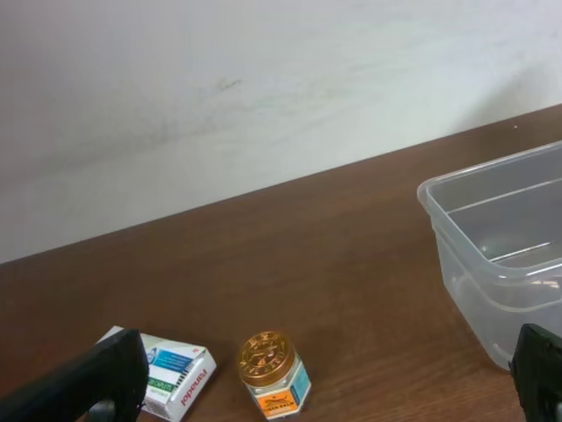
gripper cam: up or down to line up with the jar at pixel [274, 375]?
down
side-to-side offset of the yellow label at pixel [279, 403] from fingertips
left 1.5 inches
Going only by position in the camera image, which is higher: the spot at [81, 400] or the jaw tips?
the jaw tips
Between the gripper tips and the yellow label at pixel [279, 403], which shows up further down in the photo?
the yellow label at pixel [279, 403]
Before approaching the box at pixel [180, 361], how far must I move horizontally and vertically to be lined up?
left 4.8 inches / down 6.6 inches
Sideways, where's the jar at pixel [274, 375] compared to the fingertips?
left 1.5 inches
